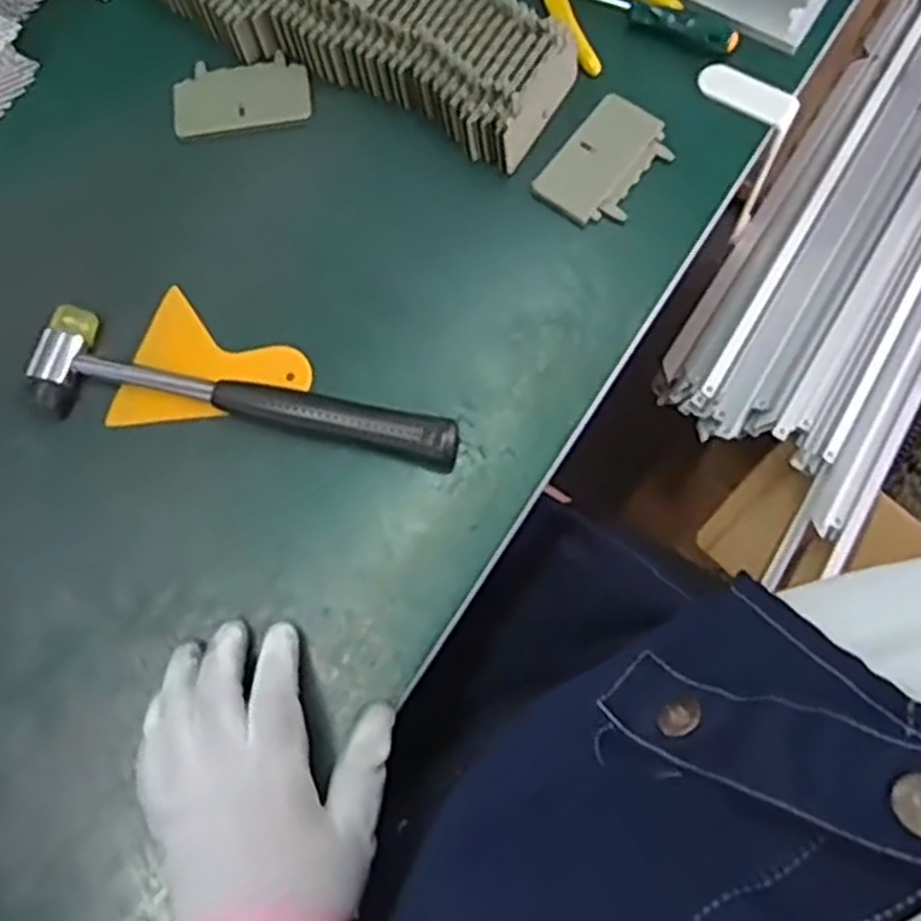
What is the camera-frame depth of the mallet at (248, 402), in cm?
47.5
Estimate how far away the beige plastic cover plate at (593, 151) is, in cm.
52.8
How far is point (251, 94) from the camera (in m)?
0.555
